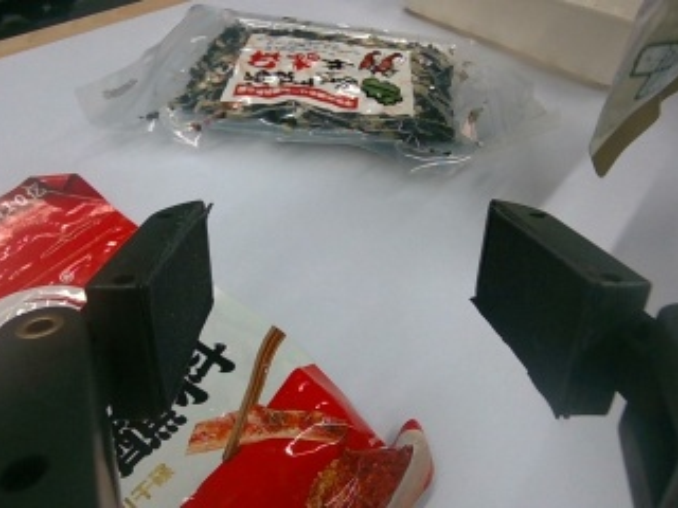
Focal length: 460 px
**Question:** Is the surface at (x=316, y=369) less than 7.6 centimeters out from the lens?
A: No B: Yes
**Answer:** A

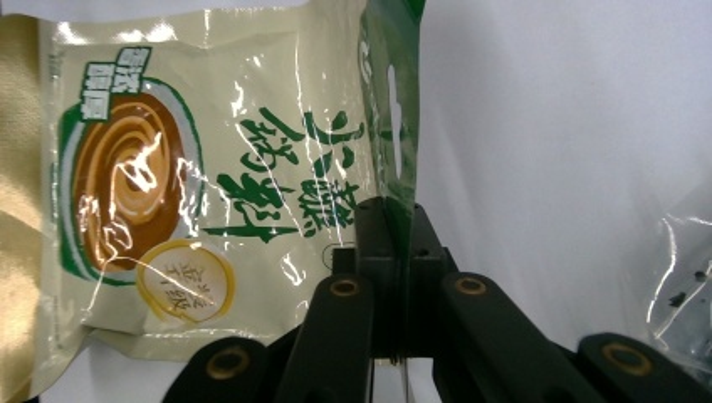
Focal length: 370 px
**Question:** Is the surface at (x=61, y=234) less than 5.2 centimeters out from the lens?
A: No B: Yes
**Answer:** A

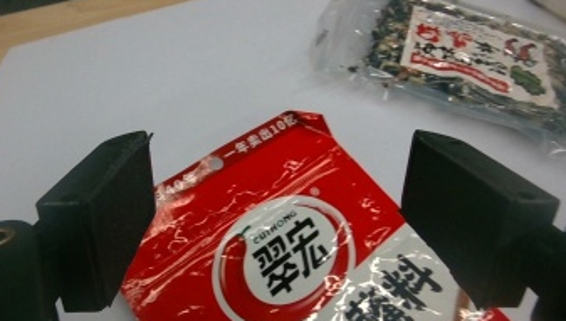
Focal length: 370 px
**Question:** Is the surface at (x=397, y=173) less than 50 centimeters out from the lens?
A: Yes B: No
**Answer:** A

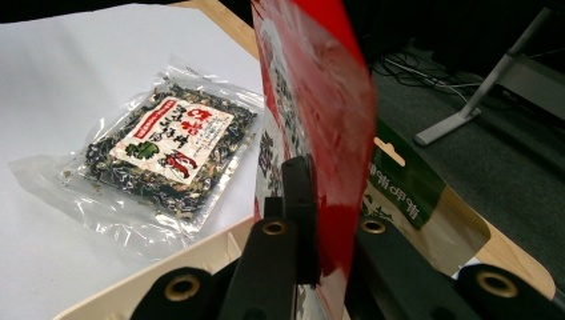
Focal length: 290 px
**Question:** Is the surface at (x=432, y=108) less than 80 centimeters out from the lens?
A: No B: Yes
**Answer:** A

